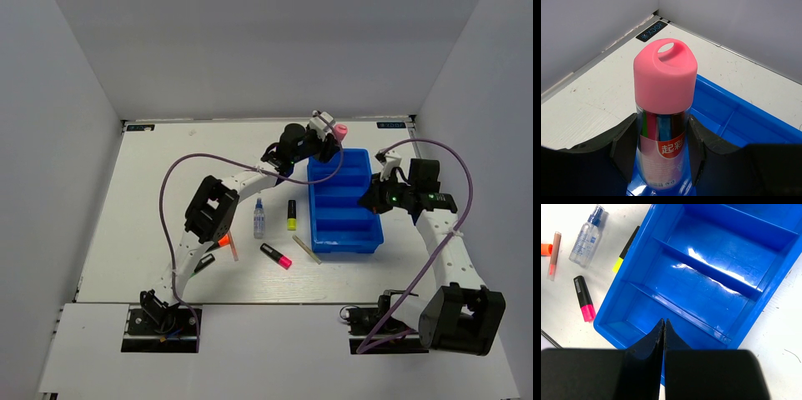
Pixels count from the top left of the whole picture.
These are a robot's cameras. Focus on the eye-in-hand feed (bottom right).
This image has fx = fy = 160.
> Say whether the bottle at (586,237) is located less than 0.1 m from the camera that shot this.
Nope
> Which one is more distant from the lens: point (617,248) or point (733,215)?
point (617,248)
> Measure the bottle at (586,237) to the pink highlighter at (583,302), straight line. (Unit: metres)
0.141
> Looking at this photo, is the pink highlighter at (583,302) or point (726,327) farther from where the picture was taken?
pink highlighter at (583,302)
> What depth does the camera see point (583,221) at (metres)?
0.369
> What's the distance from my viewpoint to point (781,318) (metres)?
0.250
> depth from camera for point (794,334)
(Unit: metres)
0.244
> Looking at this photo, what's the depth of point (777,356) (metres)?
0.251
